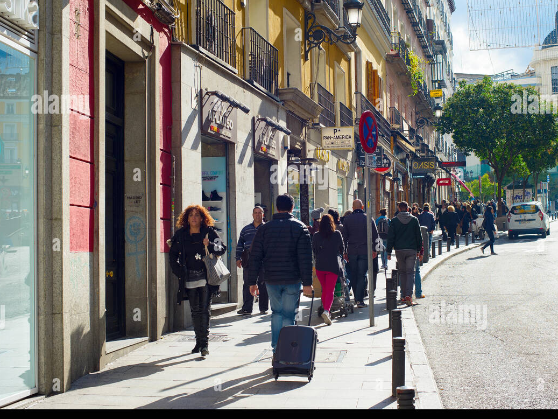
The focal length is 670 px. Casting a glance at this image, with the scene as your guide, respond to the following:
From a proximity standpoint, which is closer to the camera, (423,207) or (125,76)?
(125,76)

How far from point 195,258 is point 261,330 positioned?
2344 mm

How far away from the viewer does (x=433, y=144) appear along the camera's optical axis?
52.4 metres

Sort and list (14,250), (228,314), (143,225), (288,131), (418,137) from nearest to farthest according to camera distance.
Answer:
(14,250)
(143,225)
(228,314)
(288,131)
(418,137)

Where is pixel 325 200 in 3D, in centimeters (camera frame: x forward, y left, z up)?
(1976, -138, 26)

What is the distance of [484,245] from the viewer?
23283 mm

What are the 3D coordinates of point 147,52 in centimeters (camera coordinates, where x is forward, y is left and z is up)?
(930, 181, 216)

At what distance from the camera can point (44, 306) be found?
6334 millimetres

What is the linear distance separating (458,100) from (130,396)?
42.9 m

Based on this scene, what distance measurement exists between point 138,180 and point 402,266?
5.51 metres

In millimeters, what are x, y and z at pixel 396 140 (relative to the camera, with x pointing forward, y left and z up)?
(32428, -5680, 3347)

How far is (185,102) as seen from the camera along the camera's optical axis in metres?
10.3

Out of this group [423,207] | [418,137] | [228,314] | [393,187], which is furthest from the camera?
[418,137]

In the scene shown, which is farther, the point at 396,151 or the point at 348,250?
the point at 396,151

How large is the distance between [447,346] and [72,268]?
4683 millimetres

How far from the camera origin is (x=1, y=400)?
5631mm

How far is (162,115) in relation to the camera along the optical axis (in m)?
9.66

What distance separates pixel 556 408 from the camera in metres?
5.44

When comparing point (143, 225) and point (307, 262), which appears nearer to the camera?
point (307, 262)

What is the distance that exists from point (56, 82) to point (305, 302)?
8.09 metres

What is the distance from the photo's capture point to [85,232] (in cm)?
722

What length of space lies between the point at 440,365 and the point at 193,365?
273 cm

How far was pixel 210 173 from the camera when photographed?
40.9ft
